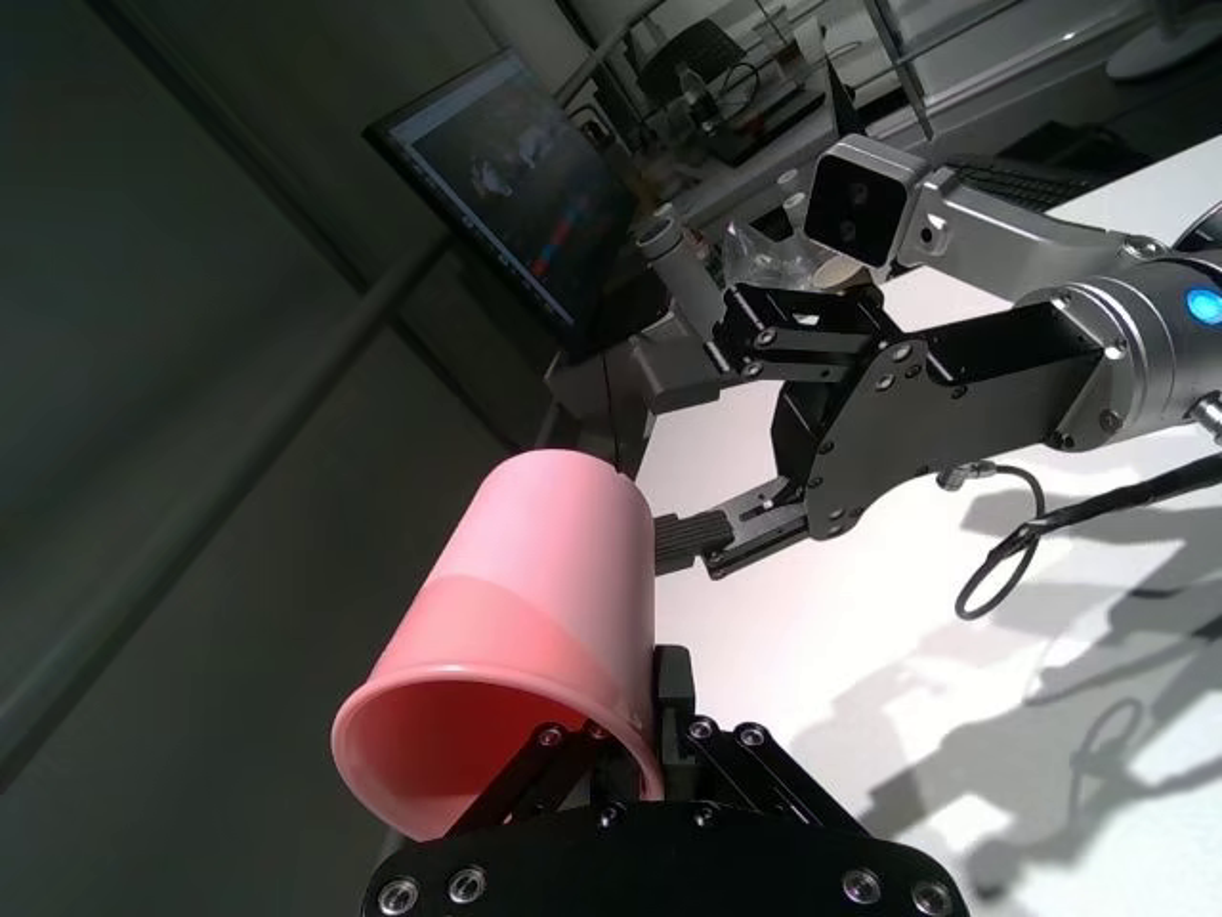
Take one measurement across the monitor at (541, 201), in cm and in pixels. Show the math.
Physical size ~ 38.2 cm
Endpoints: (436, 91), (610, 273)
Size in pixels = sqrt((610 - 436)**2 + (273 - 91)**2) = 252 px
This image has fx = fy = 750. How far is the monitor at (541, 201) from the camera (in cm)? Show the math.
Depth = focal length * physical size / size in pixels = 750 * 38.2 / 252 = 113.7 cm
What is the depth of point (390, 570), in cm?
112.5
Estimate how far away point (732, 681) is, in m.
0.455
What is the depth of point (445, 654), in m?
0.130
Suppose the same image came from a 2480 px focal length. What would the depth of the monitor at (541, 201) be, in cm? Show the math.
Depth = focal length * physical size / size in pixels = 2480 * 38.2 / 252 = 375.9 cm
